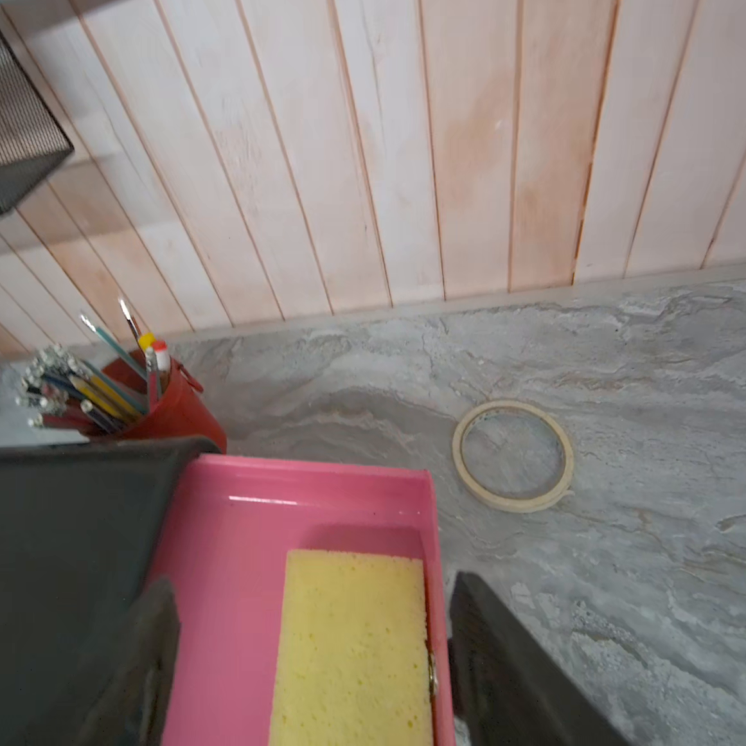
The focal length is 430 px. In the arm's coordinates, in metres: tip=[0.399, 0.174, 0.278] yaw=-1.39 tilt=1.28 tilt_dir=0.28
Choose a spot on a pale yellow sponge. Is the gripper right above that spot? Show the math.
Pale yellow sponge: pixel (351, 696)
Spot straight below the gripper: (416, 710)
Offset right in the image ~ -0.027 m
Offset up in the image ~ 0.005 m
Image right, in the arm's axes = (cos(yaw), sin(yaw)) = (cos(-1.39), sin(-1.39)) = (0.180, -0.984)
Image up, in the arm's axes = (-sin(yaw), cos(yaw)) = (0.984, 0.180)
Move = offset right * image right + offset up * image up = -0.027 * (0.180, -0.984) + 0.005 * (0.984, 0.180) = (0.000, 0.027) m
Goal = tip + move = (0.399, 0.174) + (0.000, 0.027) = (0.399, 0.201) m
Length of the move = sqrt(0.000**2 + 0.027**2) = 0.027 m
Lined up (within 0.02 m)? 0.027 >= 0.02, so no
